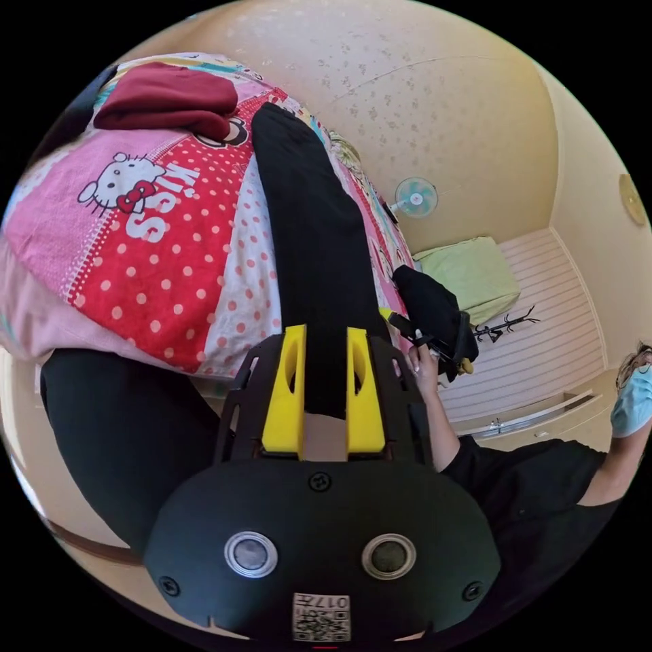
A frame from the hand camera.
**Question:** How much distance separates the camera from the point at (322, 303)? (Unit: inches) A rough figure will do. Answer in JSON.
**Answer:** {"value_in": 12}

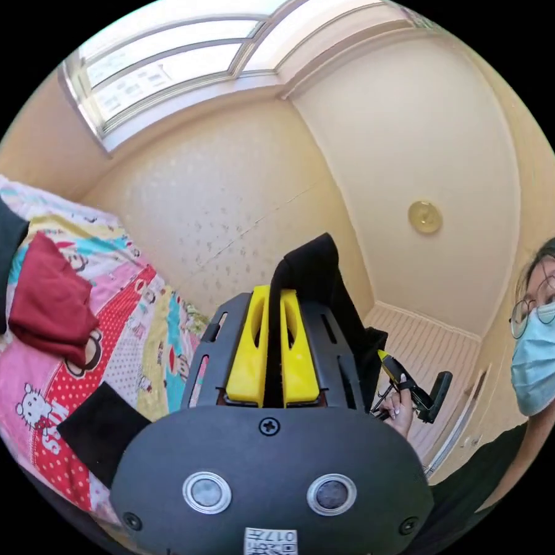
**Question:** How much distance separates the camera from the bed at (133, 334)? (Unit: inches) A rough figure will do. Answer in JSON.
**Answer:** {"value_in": 22}

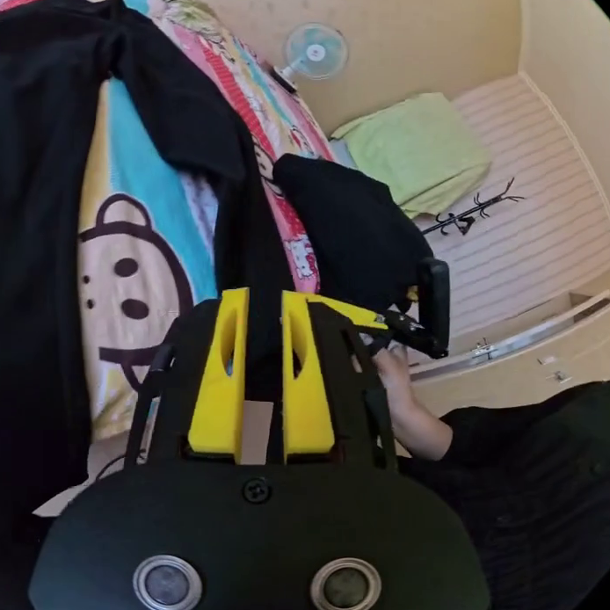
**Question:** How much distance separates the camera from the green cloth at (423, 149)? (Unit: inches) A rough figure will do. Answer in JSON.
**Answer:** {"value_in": 74}

